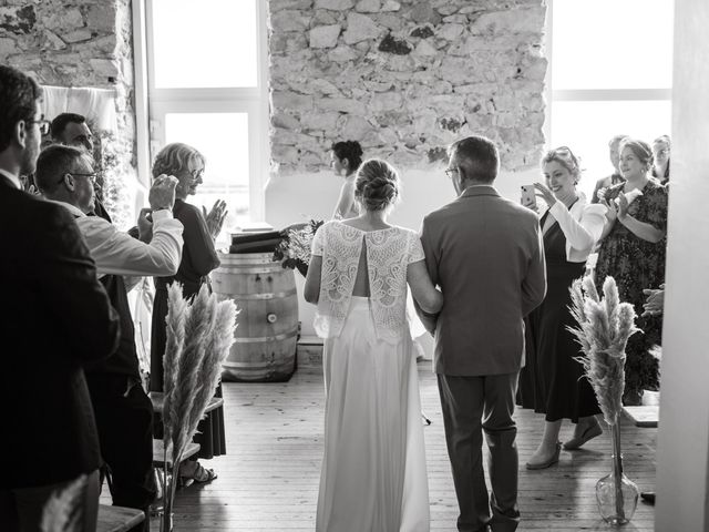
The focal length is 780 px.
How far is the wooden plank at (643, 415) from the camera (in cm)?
301.0
